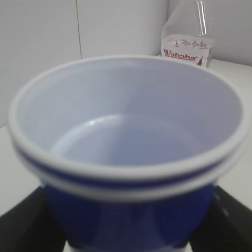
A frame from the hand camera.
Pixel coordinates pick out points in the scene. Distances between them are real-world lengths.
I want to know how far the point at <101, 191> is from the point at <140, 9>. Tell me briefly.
Approximately 25.3 inches.

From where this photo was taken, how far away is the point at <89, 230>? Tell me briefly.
That's 2.8 inches.

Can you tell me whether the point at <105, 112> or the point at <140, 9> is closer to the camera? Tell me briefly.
That would be the point at <105, 112>.

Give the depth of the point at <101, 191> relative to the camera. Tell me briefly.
It's roughly 2.5 inches from the lens.

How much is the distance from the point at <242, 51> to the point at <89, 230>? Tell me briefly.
29.6 inches

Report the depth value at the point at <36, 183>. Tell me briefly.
About 12.8 inches.

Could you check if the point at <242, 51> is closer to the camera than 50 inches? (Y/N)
Y

